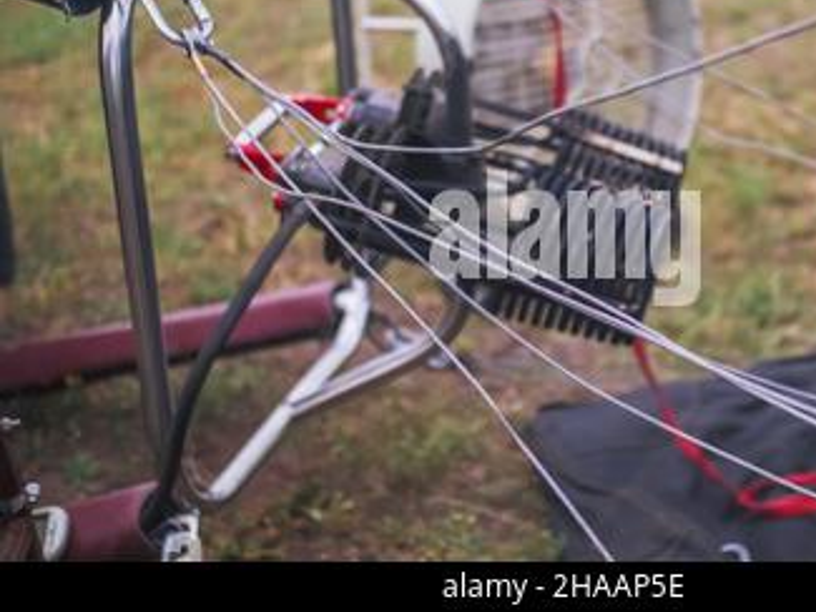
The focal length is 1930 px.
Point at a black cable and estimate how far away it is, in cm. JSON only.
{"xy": [204, 364], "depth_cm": 216.4}
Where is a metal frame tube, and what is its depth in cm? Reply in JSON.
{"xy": [131, 209], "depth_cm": 203.1}
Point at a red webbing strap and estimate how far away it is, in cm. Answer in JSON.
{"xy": [553, 18], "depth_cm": 275.5}
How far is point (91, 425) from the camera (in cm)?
267.5
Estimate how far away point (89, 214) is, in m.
3.23
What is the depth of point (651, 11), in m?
2.96
